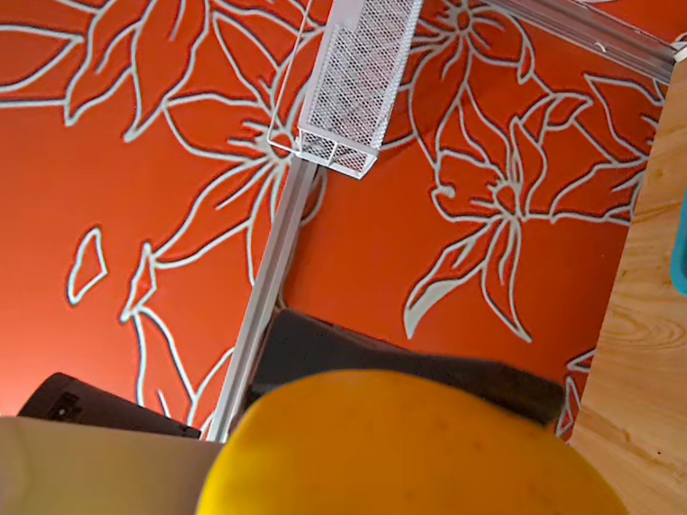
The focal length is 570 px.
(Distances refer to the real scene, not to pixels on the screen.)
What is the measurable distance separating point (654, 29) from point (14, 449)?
2.684 ft

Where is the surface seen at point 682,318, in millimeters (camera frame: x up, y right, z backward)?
(-59, 351, -547)

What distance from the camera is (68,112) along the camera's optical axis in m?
0.711

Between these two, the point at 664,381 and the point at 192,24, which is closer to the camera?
the point at 664,381

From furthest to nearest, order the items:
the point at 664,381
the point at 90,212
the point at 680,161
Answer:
1. the point at 90,212
2. the point at 680,161
3. the point at 664,381

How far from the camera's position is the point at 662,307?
23.11 inches

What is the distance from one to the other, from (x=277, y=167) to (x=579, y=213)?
40.7 cm

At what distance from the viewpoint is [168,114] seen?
0.719 meters

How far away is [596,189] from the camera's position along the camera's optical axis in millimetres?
752

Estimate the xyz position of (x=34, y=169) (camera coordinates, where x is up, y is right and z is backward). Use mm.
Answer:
(94, -350, -706)

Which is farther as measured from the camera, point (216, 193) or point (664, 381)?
point (216, 193)

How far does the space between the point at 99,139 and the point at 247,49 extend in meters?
0.201

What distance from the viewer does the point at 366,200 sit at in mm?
732

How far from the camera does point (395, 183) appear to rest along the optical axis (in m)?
0.735

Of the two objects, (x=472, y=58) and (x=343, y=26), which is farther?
(x=472, y=58)

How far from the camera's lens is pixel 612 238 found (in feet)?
2.465

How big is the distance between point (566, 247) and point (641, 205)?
10.8 centimetres

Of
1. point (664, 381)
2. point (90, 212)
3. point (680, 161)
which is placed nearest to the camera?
point (664, 381)

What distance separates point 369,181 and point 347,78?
6.34 inches

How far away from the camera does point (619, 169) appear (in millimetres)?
755

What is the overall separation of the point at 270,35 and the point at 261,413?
710mm

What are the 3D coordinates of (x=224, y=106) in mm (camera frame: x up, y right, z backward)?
(173, -140, -724)

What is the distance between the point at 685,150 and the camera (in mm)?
628
